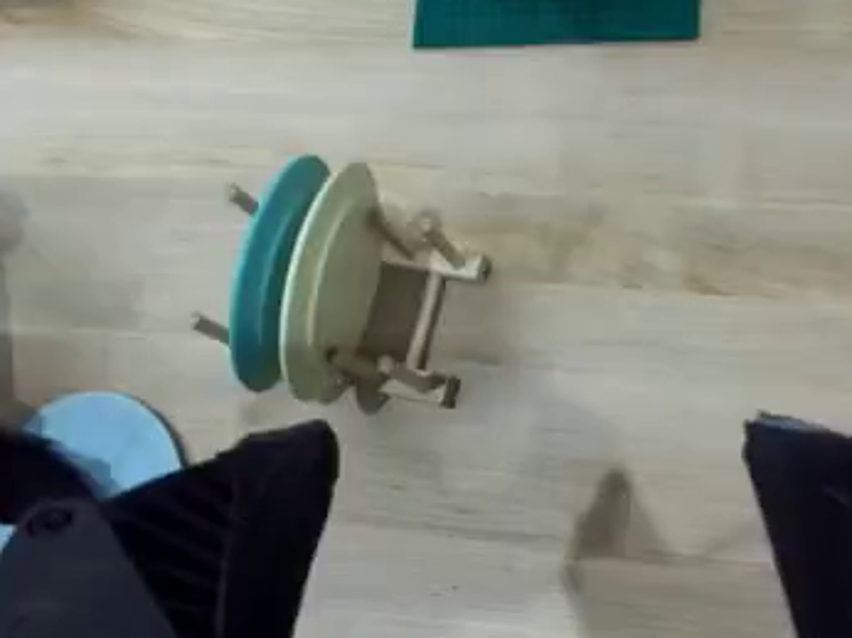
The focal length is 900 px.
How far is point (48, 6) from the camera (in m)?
0.572
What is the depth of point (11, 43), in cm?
57.2
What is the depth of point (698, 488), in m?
0.443
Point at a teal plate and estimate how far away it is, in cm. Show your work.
Pixel: (304, 178)
Opposite edges: (243, 383), (298, 158)
Apparent size = √((298 − 243)² + (383 − 158)²) = 232 px
Actual size ≈ 10.3 cm
Distance = focal length × actual size ÷ apparent size = 900 × 10.3 ÷ 232 = 40.0 cm
